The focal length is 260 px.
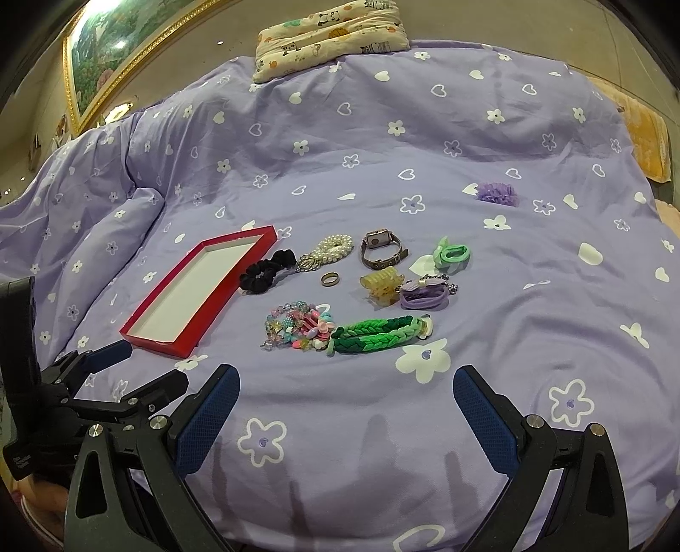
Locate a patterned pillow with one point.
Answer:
(327, 38)

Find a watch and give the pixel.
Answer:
(380, 249)

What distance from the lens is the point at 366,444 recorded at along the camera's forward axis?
15.9cm

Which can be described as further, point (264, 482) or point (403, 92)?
point (403, 92)

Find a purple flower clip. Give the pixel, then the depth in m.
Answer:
(497, 195), 0.349 m

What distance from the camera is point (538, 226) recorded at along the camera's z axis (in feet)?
0.958

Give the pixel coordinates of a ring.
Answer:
[329, 278]

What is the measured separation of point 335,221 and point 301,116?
1.227ft

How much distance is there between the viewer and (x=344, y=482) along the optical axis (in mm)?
142

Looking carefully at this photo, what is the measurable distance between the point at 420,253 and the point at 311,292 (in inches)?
5.74

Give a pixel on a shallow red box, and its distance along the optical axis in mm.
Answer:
[186,346], 274 mm

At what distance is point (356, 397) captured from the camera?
0.601 feet

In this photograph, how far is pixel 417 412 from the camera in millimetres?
166

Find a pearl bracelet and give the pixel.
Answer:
(334, 249)

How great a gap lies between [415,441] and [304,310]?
173mm

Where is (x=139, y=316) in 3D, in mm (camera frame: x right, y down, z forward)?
(-381, 45, 373)

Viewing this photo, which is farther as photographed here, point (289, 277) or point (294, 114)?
point (294, 114)

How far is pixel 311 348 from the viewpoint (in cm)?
24.3

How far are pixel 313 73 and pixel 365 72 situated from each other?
0.481ft

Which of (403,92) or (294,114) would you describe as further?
(294,114)

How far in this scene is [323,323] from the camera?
246 mm

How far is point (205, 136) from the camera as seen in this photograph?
594 mm

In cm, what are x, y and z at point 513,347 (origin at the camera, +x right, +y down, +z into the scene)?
(14.2, 4.7, 18.6)
